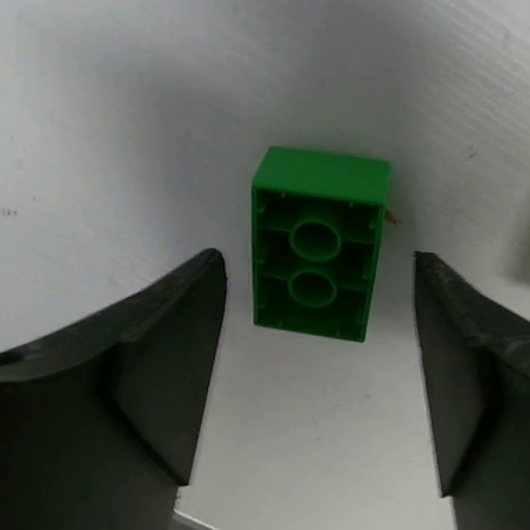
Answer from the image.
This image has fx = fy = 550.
Okay, and how long is the green cube @ (x=318, y=203)?
=> 5.0 cm.
How wide must the gripper open to fit around the green cube @ (x=318, y=203)?
=> 3.1 cm.
For this image, determine the depth of the green cube @ (x=318, y=203).
=> 13.3 cm.
